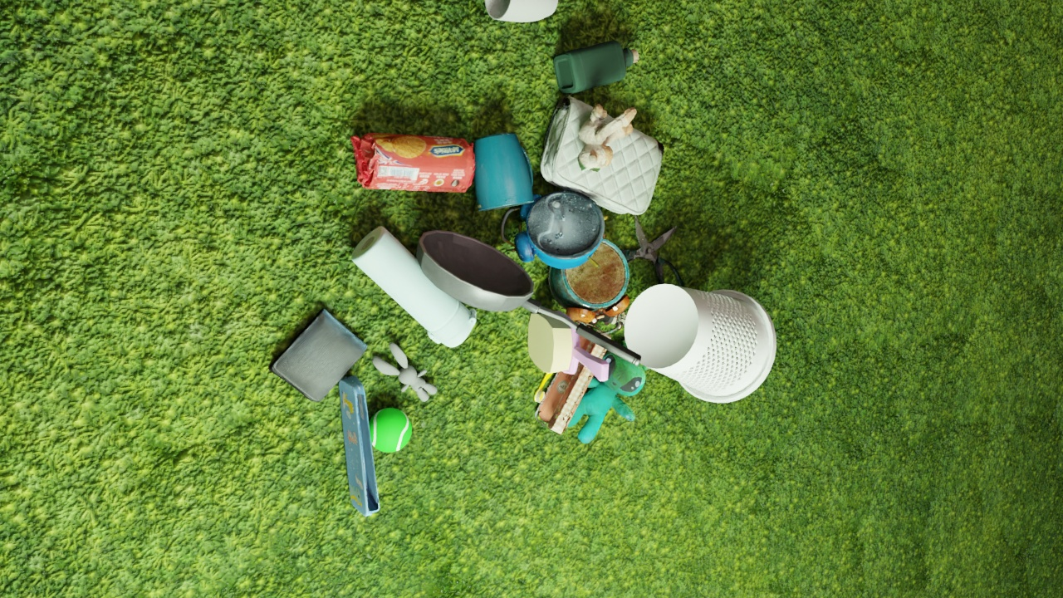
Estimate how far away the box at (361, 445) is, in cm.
111.3
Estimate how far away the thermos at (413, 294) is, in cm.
110.6
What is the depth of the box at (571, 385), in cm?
125.7
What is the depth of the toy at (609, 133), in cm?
110.9
